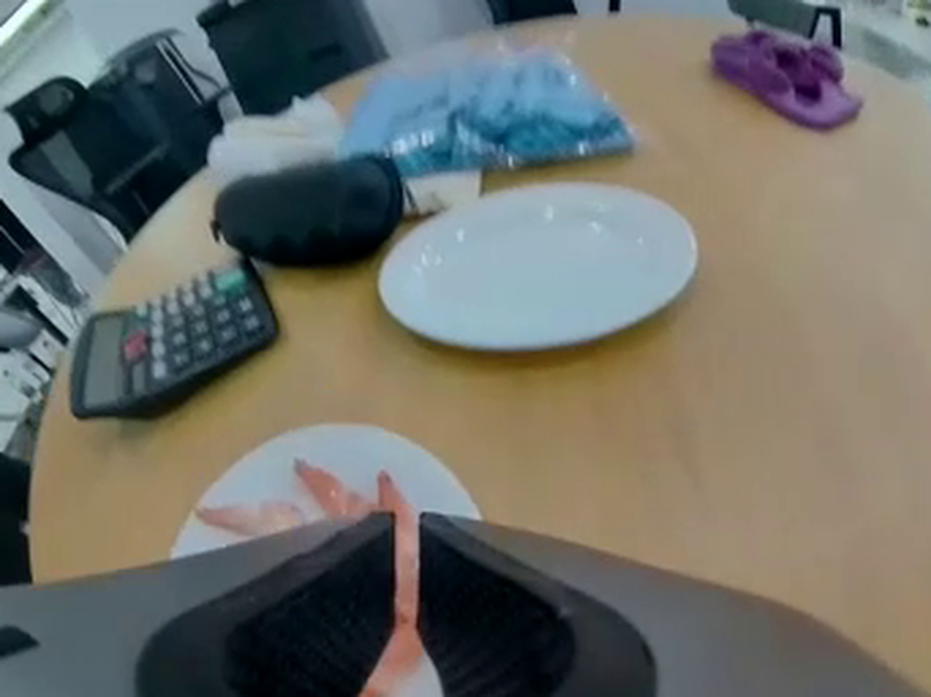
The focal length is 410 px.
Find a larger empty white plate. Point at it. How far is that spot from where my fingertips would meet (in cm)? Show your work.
Where the fingertips would meet: pixel (389, 504), depth ≈ 10.7 cm
Larger empty white plate: pixel (537, 273), depth ≈ 22.2 cm
Forward = object depth - fingertip depth = 22.2 - 10.7 = 11.5 cm
Right of the fingertips ≈ 7.5 cm
Down from the fingertips ≈ -7.4 cm
Straight-line distance = sqrt(forward^2 + right^2 + down^2) = sqrt(11.5^2 + 7.5^2 + (-7.4)^2) = 15.6 cm
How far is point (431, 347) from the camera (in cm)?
21.6
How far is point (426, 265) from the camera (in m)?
0.24
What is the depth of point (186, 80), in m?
1.47
